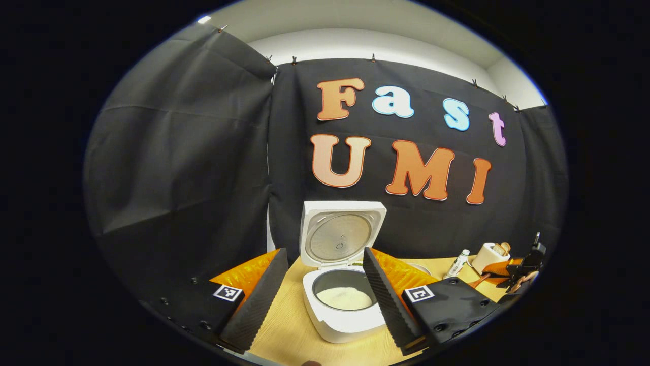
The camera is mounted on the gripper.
**Question:** Camera-wise, the spot at <203, 241> or the spot at <433, 229>, which is closer? Answer in a sentence.
**Answer:** The spot at <203, 241> is nearer.

**Question:** For the log: distance between the spot at <203, 241> and the spot at <433, 229>? Tell me briefly.
**Answer:** About 112.9 centimetres apart.

**Question:** What distance separates the spot at <327, 182> from the camera? Answer in a sentence.
**Answer:** I'd estimate 86.3 centimetres.

**Question:** Compare the depth of the spot at <324, 220> and the spot at <267, 184>; which is closer to the camera? Tell me briefly.
**Answer:** Should be the spot at <324, 220>.

**Question:** how far the spot at <327, 182> from the spot at <448, 177>
Tell me briefly.
**Answer:** ~66.6 centimetres

